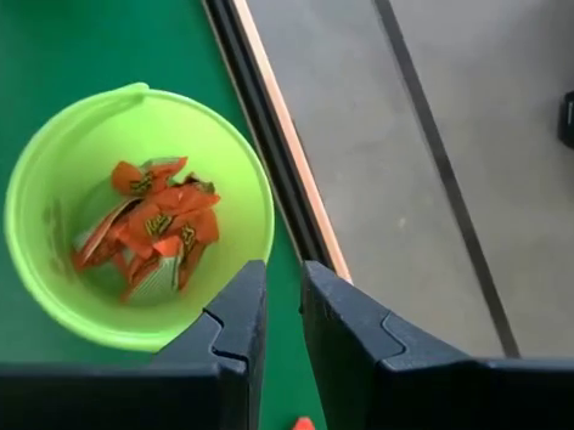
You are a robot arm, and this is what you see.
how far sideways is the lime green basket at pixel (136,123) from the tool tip About 8.8 centimetres to the left, I think.
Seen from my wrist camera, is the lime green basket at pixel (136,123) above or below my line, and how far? Estimate: 2.2 centimetres up.
